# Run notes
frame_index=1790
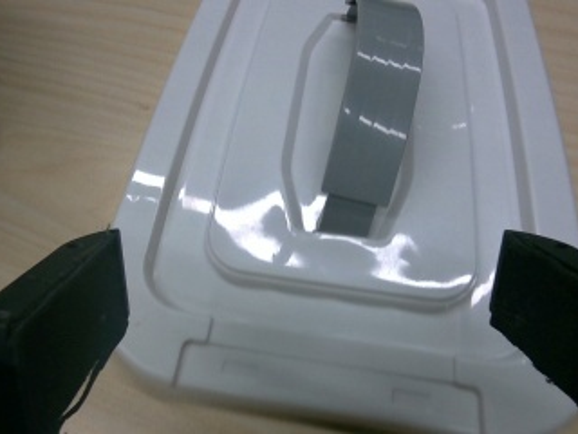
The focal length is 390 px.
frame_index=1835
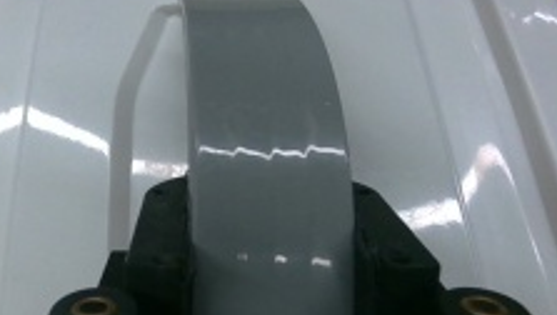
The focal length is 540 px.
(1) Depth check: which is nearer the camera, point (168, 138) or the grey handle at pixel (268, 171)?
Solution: The grey handle at pixel (268, 171).
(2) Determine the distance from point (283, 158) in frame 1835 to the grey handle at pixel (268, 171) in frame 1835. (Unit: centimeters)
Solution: ~0.3 cm.
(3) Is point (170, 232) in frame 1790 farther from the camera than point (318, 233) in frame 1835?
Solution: Yes.
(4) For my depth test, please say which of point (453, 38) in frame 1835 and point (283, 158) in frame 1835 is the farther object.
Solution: Point (453, 38) in frame 1835.
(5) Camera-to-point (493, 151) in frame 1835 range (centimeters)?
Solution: ~15.3 cm.
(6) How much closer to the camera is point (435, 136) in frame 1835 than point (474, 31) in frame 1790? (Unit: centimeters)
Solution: 5.1 cm.
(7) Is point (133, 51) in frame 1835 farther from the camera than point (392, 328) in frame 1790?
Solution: Yes.
